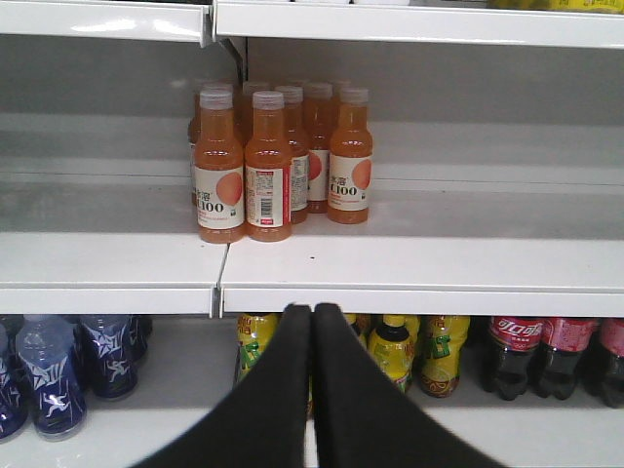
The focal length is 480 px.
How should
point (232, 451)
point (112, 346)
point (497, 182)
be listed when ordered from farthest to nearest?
point (497, 182) → point (112, 346) → point (232, 451)

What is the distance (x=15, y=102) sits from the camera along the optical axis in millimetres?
798

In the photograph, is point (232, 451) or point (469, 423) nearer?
point (232, 451)

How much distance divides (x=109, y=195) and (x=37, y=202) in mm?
104

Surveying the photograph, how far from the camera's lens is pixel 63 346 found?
670mm

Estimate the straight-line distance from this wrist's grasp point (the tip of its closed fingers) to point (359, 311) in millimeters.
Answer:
462

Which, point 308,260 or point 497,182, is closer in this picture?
point 308,260

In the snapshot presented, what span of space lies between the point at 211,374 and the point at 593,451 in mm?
615

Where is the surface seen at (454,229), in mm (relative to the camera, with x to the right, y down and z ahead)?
(218, 16, 726)

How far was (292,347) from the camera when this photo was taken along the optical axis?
0.09 m

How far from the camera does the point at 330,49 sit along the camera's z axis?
0.79 m

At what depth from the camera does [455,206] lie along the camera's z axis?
2.667 ft

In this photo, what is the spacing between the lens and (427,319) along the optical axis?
0.77 m

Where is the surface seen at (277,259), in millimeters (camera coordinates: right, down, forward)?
(-42, 52, 618)

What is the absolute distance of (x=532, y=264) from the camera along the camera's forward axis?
0.63 metres

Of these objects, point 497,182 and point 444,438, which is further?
point 497,182

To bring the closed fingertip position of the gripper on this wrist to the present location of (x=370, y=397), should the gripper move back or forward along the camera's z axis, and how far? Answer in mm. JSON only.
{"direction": "back", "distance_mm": 44}

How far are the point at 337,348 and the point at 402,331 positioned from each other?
2.038ft

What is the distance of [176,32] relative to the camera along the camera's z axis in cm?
44.0

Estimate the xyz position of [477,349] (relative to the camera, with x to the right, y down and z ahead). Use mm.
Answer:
(312, 244, 904)

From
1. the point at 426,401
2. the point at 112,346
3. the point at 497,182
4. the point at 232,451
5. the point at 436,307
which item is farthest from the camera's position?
the point at 497,182

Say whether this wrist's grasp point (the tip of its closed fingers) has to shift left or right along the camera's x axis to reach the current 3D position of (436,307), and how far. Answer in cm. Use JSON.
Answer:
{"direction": "right", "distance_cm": 14.9}

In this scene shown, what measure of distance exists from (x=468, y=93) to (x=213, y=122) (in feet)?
1.50

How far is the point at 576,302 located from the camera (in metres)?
0.58

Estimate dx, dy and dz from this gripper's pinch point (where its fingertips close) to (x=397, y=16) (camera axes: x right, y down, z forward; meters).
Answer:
(0.079, -0.214, 0.318)

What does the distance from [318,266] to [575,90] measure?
1.852 feet

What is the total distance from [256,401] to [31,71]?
2.858 feet
